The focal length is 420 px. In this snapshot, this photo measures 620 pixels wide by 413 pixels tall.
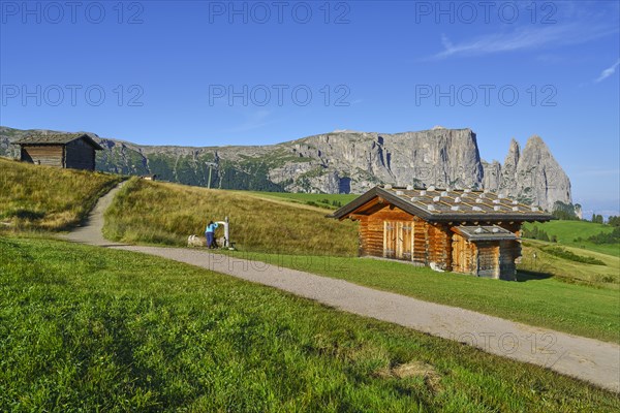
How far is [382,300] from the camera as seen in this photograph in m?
12.1

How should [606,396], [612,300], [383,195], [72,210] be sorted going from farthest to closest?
[72,210] → [383,195] → [612,300] → [606,396]

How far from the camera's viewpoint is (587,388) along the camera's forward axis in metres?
6.19

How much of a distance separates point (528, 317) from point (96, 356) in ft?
36.8

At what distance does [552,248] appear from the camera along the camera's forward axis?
55219 mm

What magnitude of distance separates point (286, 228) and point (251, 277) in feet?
96.4

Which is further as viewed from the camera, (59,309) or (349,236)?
(349,236)

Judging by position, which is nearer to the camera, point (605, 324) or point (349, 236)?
point (605, 324)

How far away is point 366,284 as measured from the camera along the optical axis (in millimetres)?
14805

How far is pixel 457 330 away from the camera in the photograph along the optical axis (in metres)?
9.69

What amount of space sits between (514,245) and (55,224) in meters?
29.5

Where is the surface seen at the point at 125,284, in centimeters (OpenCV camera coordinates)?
(-390, 165, 892)

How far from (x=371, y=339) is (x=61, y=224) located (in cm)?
2836

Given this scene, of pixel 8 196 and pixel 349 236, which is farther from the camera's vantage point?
pixel 349 236

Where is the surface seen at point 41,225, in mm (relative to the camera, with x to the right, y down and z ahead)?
(-17439, 1243, 27422)

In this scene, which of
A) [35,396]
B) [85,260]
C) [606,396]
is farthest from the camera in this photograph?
[85,260]

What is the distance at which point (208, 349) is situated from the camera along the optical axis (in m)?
5.50

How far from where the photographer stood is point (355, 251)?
38.3 m

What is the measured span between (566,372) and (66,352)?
8.11 meters

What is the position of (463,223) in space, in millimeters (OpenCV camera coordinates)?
(8871, 986, 24375)

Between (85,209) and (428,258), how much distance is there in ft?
95.4

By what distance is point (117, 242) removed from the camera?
23.2m

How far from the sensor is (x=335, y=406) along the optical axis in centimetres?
409
